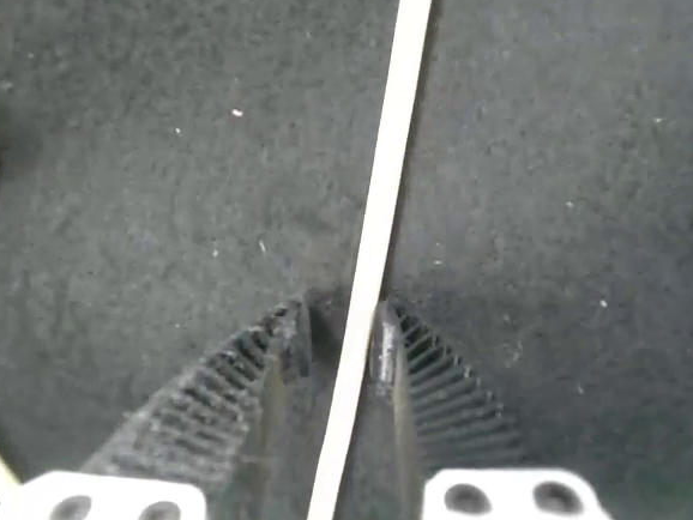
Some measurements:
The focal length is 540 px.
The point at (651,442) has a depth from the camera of 127 mm.
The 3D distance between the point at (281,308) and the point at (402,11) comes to 71 mm.
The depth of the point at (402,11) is 115 mm.
